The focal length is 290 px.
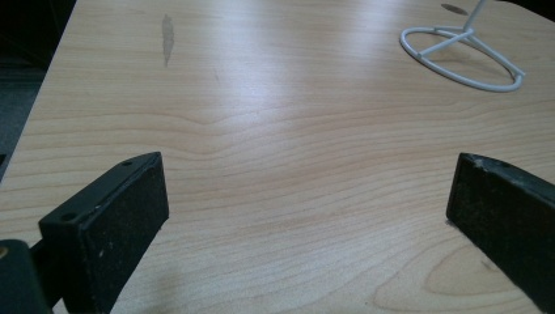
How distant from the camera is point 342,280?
4.91 inches

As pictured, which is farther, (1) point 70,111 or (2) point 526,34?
(2) point 526,34

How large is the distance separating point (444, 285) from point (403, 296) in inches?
0.90

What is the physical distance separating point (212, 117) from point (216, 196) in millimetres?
62

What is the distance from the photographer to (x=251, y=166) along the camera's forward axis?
0.161m

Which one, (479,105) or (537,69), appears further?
(537,69)

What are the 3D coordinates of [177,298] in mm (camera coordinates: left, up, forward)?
(39, -54, 108)

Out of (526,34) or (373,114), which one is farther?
(526,34)

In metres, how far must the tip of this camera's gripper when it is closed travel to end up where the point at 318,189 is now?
0.051

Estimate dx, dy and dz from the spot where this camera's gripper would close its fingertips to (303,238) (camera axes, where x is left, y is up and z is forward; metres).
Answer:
(-0.002, -0.037, 0.024)

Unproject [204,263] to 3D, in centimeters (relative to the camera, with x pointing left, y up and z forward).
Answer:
(3.1, -4.5, 11.9)

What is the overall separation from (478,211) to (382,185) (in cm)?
8.8

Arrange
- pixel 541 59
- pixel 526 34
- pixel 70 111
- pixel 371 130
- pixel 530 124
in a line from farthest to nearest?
pixel 526 34 → pixel 541 59 → pixel 530 124 → pixel 371 130 → pixel 70 111

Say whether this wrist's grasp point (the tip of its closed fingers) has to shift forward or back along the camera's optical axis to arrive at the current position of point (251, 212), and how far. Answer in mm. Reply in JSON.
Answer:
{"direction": "forward", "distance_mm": 29}

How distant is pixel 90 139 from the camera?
15.4 centimetres

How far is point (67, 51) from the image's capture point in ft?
0.668

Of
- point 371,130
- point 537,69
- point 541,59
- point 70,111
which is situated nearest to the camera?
point 70,111

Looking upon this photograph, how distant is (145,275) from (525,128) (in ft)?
1.009

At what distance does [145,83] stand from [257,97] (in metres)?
0.077

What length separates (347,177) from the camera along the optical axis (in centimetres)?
16.8

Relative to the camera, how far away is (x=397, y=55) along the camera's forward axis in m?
0.301

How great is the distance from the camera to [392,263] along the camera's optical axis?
0.441 feet

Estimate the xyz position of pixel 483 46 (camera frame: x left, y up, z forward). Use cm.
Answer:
(-25.2, 13.6, 34.5)

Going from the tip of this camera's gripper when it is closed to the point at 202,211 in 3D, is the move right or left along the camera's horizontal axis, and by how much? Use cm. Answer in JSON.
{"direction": "left", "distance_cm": 4.6}

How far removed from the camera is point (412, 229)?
0.150 meters

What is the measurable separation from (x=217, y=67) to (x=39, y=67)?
151.0cm

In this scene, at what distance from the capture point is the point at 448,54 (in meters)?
0.333
